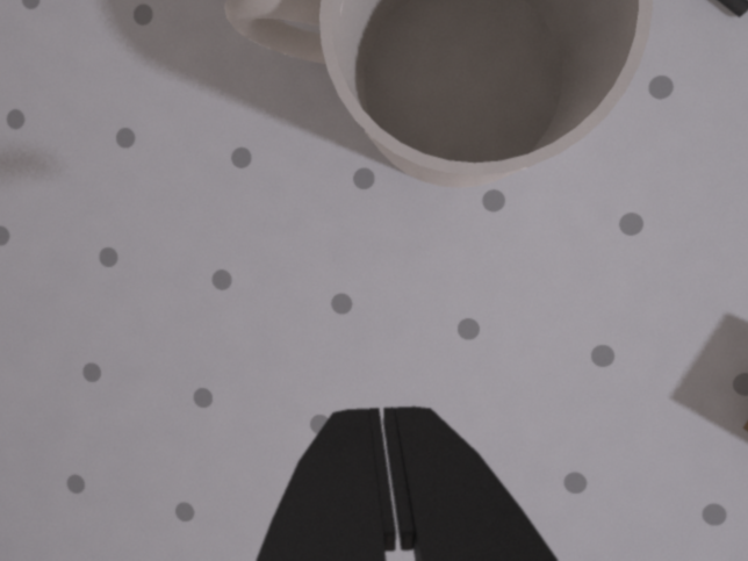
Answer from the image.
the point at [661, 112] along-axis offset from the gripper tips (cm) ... 12.6
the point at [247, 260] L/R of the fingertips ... left
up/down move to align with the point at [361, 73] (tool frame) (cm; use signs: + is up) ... 3.2
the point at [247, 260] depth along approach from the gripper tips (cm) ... 12.7
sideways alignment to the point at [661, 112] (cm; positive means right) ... 11.3
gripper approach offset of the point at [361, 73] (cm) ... 13.7
